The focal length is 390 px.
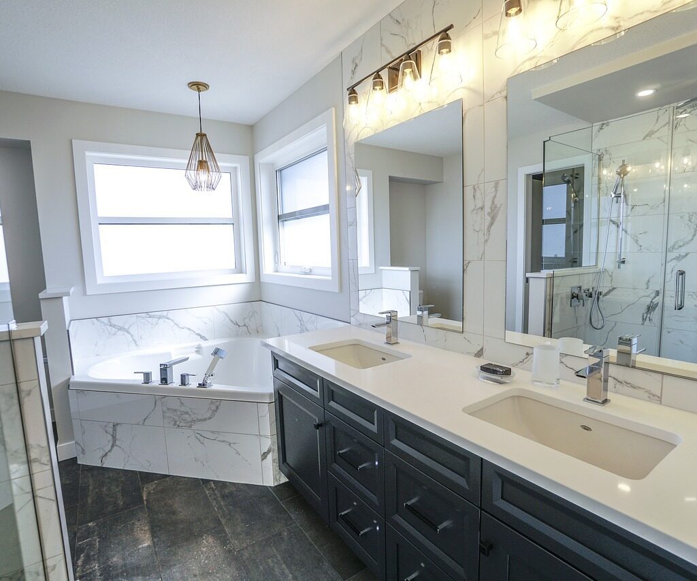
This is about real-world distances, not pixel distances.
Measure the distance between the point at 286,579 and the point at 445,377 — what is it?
110 centimetres

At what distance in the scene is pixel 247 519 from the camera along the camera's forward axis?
2.01 metres

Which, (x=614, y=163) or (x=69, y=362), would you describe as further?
(x=69, y=362)

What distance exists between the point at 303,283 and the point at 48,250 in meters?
1.91

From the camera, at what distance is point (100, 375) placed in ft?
8.75

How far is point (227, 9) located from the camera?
74.8 inches

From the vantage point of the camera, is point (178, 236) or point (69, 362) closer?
point (69, 362)

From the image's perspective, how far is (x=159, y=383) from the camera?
8.15 feet

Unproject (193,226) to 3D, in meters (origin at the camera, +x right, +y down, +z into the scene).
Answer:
(-1.44, -0.60, 3.59)

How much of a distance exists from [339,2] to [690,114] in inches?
62.8

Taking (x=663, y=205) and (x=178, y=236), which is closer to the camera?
(x=663, y=205)

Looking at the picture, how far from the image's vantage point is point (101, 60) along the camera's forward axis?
2.35 metres

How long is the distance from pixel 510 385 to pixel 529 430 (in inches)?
6.0

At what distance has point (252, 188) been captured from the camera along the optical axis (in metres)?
3.69

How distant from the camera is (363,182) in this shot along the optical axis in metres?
2.27

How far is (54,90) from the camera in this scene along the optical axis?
272cm

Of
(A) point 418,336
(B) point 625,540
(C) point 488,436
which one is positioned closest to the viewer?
(B) point 625,540

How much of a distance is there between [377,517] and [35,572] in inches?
52.5

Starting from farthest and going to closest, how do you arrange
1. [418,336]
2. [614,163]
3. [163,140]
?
[163,140] > [418,336] > [614,163]

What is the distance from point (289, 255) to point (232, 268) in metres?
0.62

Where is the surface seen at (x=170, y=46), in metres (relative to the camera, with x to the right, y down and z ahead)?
(-1.02, -1.40, 2.21)

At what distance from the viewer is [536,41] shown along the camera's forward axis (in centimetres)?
136

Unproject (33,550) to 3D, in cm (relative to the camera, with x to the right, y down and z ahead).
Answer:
(-120, 99, 147)
